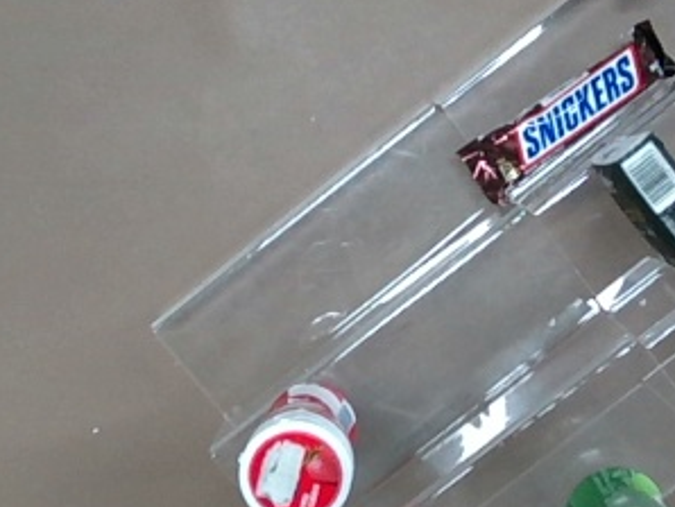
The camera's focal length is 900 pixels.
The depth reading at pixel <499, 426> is 50.7 centimetres.
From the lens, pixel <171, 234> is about 59.8 centimetres away.
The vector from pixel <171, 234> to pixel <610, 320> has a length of 28.8 centimetres.
